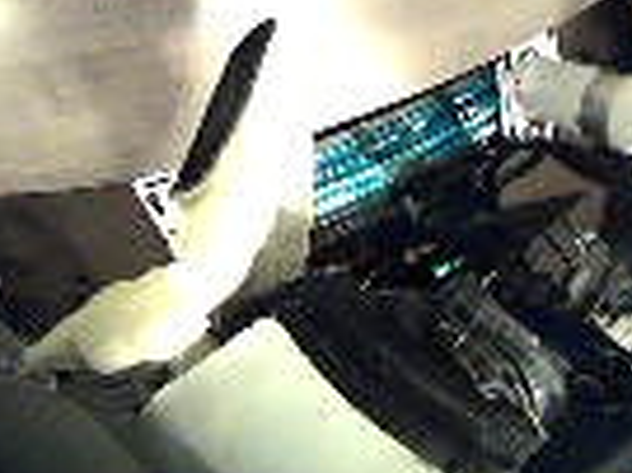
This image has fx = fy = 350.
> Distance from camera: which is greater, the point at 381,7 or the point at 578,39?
point at 578,39
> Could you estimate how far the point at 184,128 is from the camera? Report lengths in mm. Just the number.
265
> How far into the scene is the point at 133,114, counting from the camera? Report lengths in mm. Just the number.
249
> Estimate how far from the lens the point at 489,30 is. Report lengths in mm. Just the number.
283
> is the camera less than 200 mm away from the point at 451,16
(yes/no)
no
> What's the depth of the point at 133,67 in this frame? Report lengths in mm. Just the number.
227
